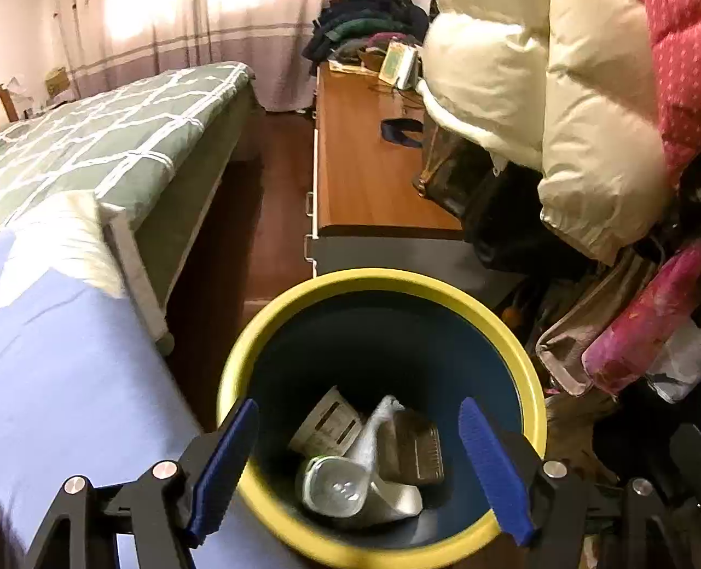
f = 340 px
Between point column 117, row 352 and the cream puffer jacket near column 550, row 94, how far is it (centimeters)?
It comes to 33.6 centimeters.
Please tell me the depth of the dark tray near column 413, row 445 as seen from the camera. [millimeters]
Looks like 290 millimeters.
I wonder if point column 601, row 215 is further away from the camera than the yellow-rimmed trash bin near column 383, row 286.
no
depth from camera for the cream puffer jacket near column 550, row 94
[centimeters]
Depth: 18.4 centimeters.
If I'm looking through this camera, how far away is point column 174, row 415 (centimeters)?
Depth: 15.3 centimeters.
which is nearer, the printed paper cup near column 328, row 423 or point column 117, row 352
That would be point column 117, row 352.
